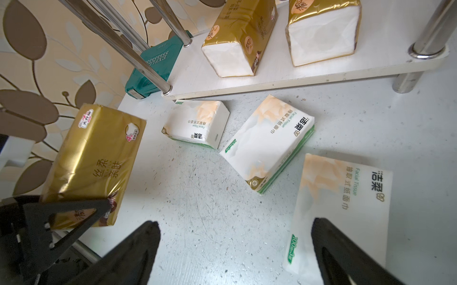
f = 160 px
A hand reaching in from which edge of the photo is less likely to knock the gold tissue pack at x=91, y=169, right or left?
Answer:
Right.
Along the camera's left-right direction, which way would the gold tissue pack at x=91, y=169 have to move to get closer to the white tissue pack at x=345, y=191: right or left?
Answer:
Right.
